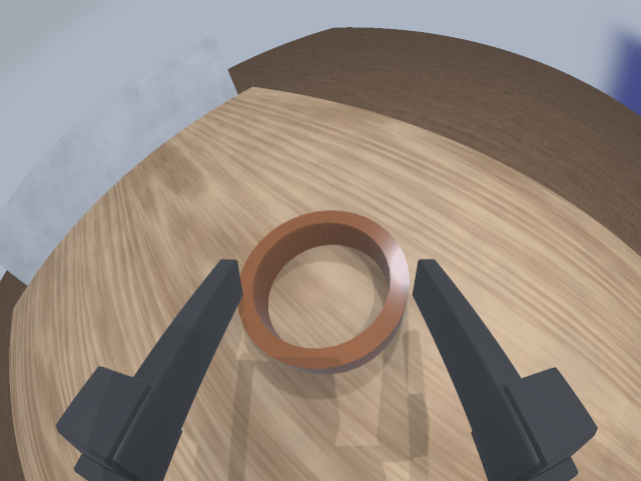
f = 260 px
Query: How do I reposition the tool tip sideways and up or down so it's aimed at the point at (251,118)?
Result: Left 10.5 cm and up 9.7 cm.
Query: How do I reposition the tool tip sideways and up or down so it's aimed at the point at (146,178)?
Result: Left 25.5 cm and up 2.8 cm.
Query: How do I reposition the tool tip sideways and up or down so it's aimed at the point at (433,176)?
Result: Right 8.7 cm and up 3.6 cm.
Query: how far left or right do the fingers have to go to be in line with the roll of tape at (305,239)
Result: Left 1.4 cm.
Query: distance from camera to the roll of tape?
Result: 17.2 cm.
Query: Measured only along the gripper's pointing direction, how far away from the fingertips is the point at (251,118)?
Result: 26.2 cm.
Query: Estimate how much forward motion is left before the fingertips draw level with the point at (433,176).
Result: 10.1 cm.
